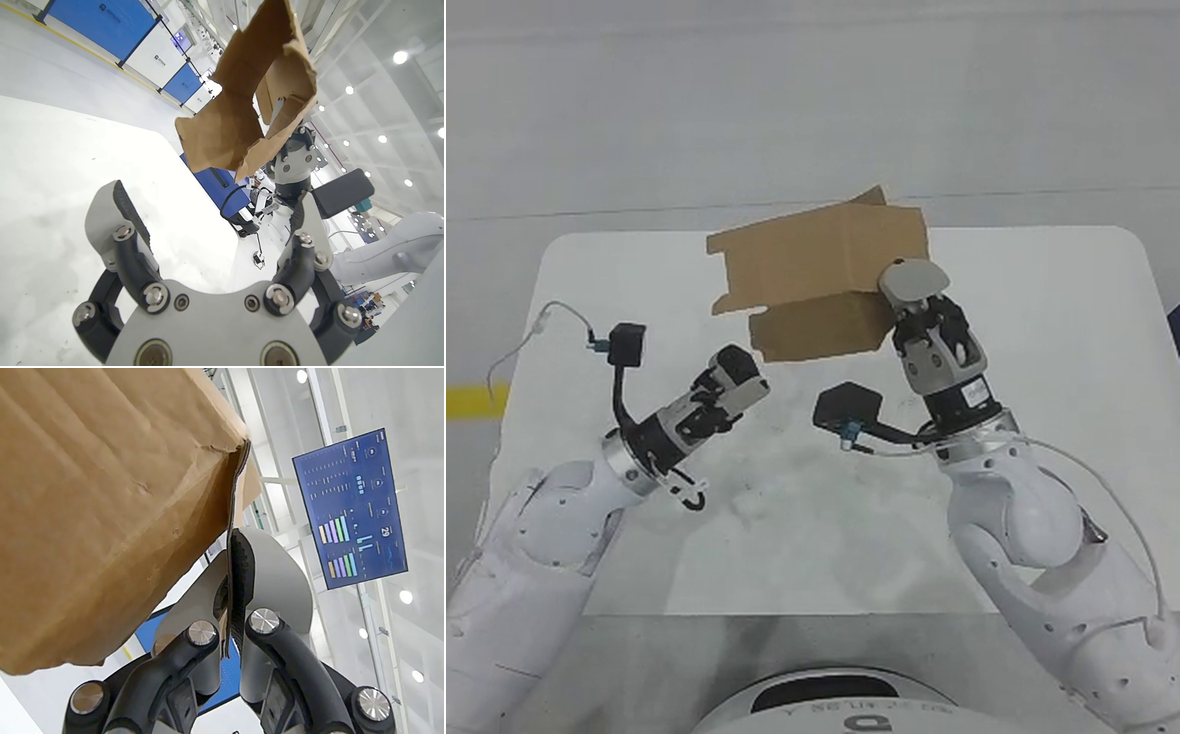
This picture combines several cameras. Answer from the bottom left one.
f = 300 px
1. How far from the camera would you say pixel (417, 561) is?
4.03 metres
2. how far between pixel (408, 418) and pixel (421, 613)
2.87 metres
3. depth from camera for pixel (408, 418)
3.29 metres
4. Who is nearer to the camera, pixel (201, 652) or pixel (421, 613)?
Pixel (201, 652)
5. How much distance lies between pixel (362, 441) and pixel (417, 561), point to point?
2.80 metres
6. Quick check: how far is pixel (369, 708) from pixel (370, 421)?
4.41 metres
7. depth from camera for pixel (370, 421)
3.68 metres
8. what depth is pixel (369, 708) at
0.07 metres
